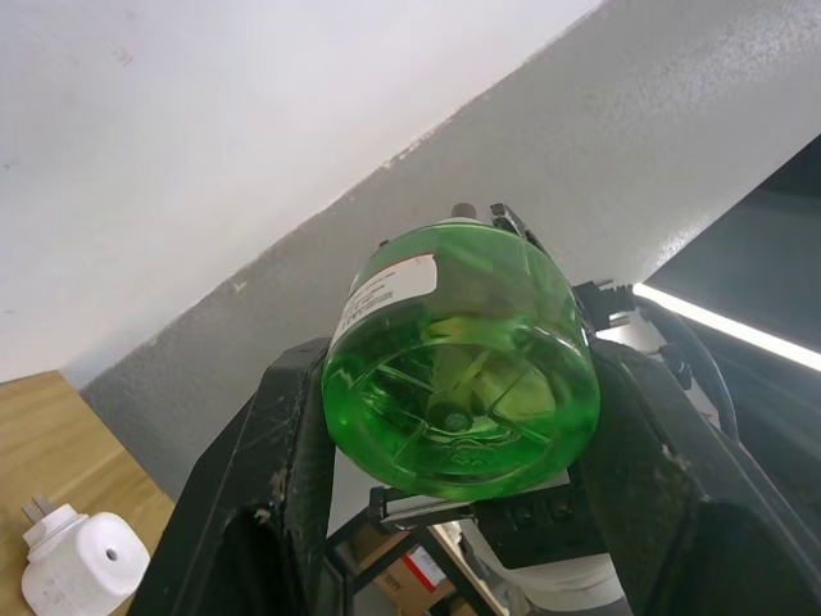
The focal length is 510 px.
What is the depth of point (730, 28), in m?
0.72
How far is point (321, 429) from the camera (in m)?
0.08
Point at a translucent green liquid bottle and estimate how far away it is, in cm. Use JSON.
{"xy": [459, 388], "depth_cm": 7.4}
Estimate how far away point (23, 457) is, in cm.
37.1
